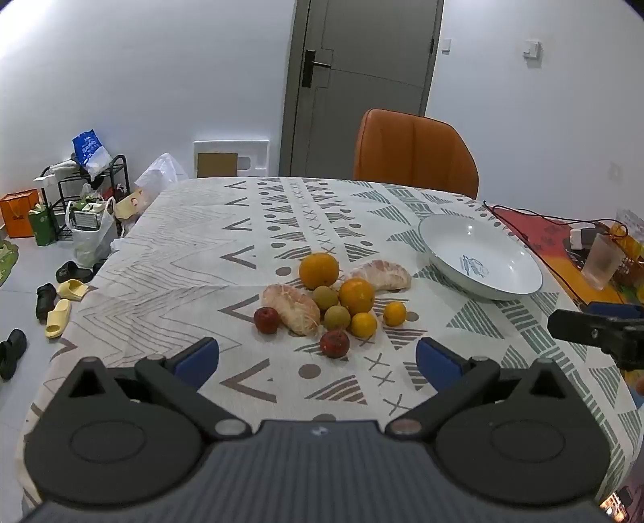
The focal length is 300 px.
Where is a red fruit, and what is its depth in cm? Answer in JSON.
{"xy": [334, 344], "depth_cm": 24.9}
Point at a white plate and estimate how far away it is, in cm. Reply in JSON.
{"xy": [473, 253], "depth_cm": 43.7}
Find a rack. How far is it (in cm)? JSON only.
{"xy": [119, 164], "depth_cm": 148.2}
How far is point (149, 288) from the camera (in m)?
0.292
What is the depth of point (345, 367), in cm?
24.9
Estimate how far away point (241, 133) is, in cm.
159.6
